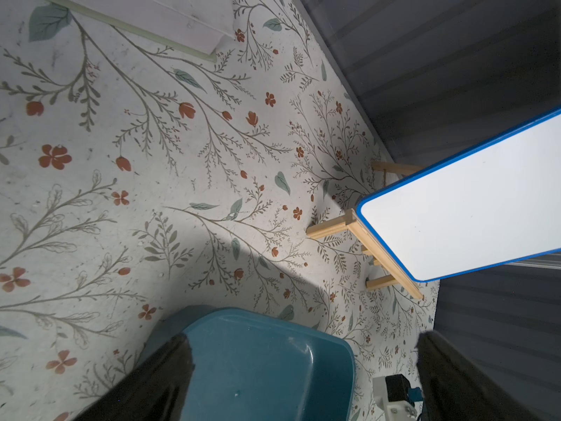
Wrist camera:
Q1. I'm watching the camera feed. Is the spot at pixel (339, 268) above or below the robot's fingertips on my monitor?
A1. Above

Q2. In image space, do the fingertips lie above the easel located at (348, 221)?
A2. No

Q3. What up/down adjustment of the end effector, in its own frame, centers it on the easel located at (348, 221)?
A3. Down 5cm

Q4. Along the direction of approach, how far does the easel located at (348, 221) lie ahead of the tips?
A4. Approximately 18cm

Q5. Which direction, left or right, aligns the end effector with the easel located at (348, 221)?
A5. Right

